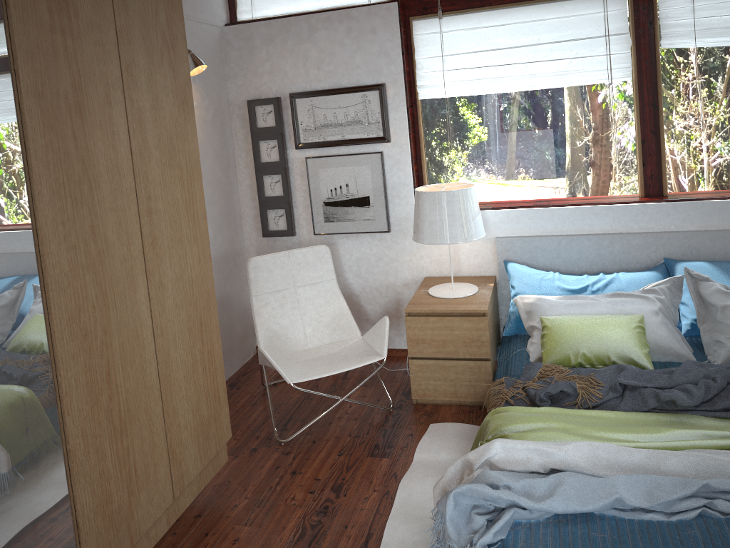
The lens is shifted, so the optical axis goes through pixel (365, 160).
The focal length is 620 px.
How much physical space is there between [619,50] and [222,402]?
2754 mm

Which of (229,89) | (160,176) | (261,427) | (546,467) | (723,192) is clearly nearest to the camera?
(546,467)

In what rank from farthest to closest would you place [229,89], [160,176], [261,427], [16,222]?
[229,89]
[261,427]
[160,176]
[16,222]

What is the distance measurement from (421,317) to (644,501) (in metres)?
1.49

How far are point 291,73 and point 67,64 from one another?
2.12m

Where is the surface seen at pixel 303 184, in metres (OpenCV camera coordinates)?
(-0.40, 0.15, 4.00)

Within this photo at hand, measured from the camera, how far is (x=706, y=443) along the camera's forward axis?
79.8 inches

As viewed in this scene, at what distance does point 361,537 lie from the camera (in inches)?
90.3

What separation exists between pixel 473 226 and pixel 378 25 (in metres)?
1.35

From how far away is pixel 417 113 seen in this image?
12.7 feet

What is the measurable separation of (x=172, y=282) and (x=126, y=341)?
1.01 feet

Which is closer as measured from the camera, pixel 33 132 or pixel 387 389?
pixel 33 132

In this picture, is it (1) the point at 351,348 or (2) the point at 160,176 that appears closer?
(2) the point at 160,176

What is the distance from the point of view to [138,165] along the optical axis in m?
2.18

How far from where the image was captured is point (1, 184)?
164cm

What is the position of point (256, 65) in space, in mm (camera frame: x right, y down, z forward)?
(-699, -615, 4002)

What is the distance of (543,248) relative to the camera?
3591mm

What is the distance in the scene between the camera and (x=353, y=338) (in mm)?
3470

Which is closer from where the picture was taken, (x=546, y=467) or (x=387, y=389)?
(x=546, y=467)

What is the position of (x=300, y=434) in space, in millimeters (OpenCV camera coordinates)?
(-319, 1353, 3075)

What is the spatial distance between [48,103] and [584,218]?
2.83 metres

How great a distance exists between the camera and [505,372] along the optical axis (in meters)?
2.99

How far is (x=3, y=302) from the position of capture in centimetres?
163
